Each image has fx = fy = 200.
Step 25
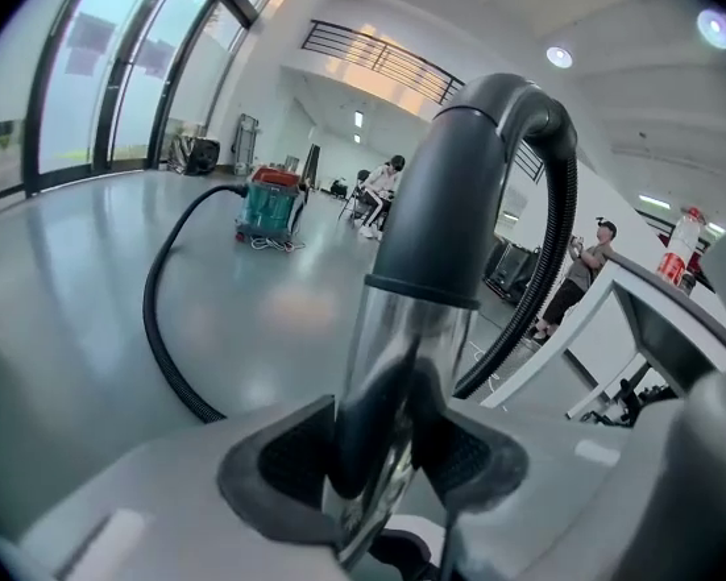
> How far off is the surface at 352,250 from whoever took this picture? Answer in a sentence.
From the viewpoint of this photo, the surface at 352,250 is 175.9 cm away.
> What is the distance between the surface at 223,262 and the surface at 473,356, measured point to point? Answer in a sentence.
Between the surface at 223,262 and the surface at 473,356, the distance is 138.7 cm.
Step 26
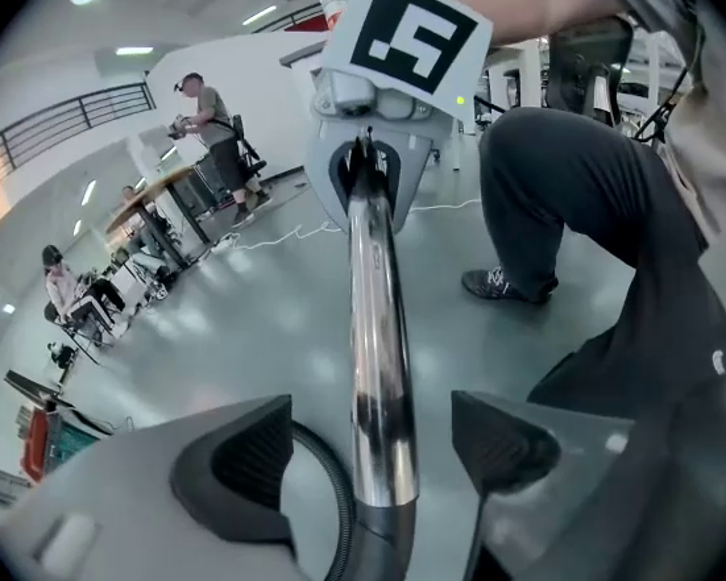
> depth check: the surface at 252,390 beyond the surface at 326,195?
yes
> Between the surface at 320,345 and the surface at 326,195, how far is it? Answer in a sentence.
The surface at 326,195 and the surface at 320,345 are 47.9 cm apart.
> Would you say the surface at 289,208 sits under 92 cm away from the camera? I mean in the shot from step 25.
no
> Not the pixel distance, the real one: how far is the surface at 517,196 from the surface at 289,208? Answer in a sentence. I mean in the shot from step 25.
The surface at 517,196 and the surface at 289,208 sit about 581.2 cm from each other.
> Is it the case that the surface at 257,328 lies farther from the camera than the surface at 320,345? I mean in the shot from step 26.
yes
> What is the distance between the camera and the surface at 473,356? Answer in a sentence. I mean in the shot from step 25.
The distance from the camera to the surface at 473,356 is 101.2 cm.
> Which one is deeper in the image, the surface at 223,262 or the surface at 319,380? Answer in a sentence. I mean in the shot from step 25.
Depth comparison of the surface at 319,380 and the surface at 223,262: the farther is the surface at 223,262.
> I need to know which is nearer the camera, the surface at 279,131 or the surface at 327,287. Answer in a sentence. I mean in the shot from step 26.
Measured from the camera, the closer of the surface at 279,131 and the surface at 327,287 is the surface at 327,287.
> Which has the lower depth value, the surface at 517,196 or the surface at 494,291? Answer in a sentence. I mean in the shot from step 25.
Of the surface at 517,196 and the surface at 494,291, the one in front from the camera's view is the surface at 494,291.
